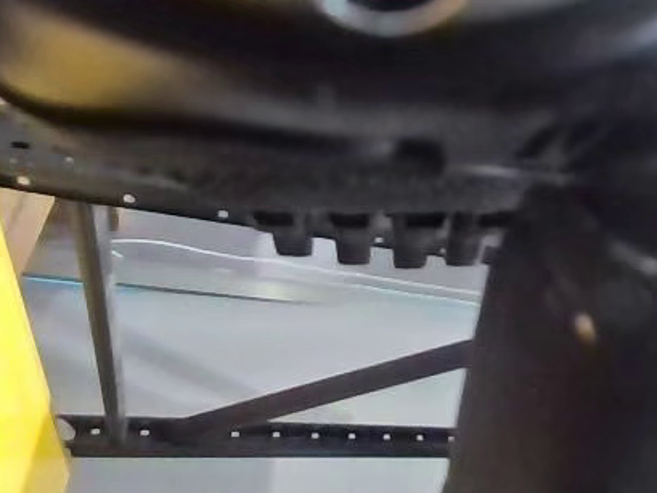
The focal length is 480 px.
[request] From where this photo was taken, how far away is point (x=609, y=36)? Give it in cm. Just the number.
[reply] 4.5
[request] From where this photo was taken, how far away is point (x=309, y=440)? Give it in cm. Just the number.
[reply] 72.4
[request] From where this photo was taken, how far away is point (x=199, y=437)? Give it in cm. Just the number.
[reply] 66.9
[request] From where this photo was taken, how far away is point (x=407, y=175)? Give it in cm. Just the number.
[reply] 5.9
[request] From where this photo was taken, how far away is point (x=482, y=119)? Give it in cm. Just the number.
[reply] 5.1
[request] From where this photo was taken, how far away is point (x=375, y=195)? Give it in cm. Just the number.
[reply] 6.6
